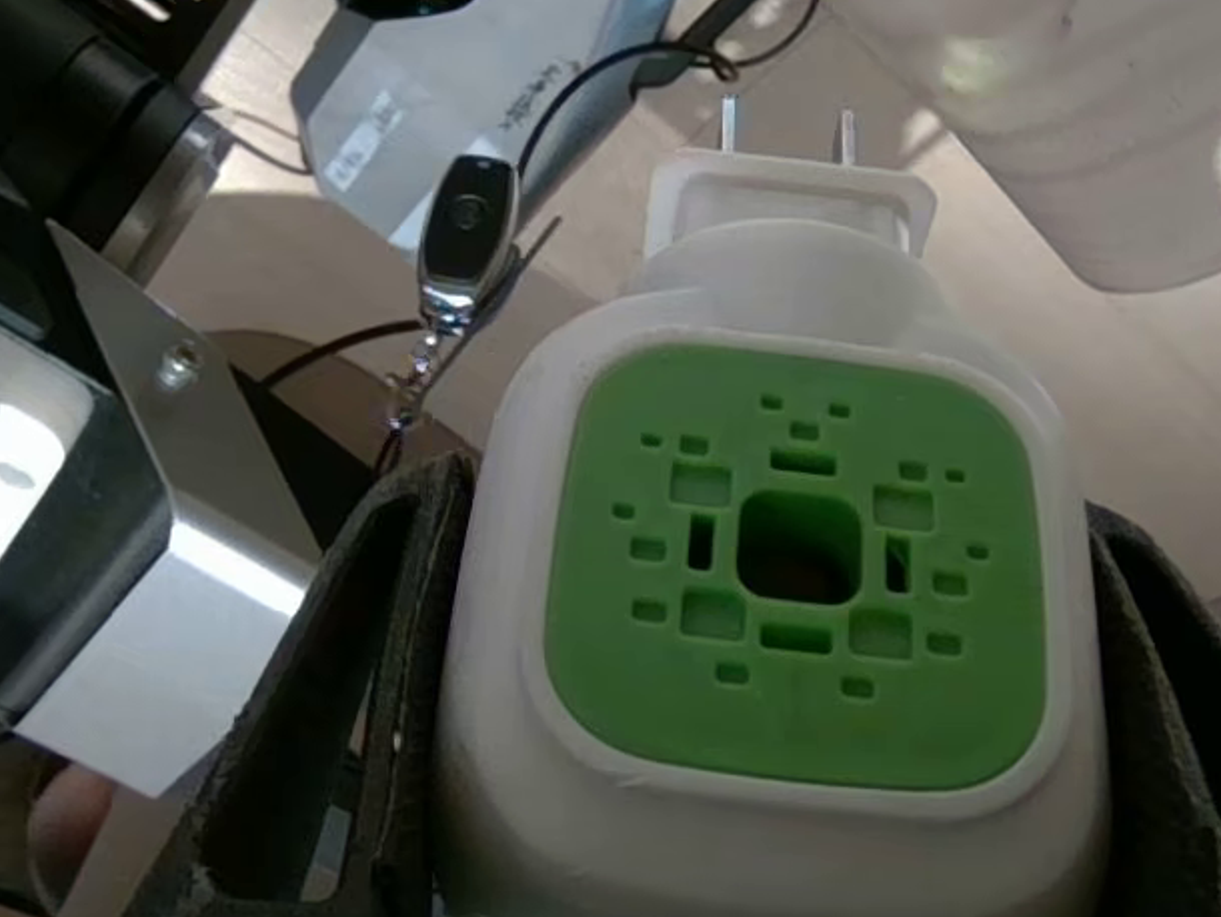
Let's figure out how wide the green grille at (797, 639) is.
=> Just about 3.6cm.
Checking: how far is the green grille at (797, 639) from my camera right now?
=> Approximately 9.5cm.
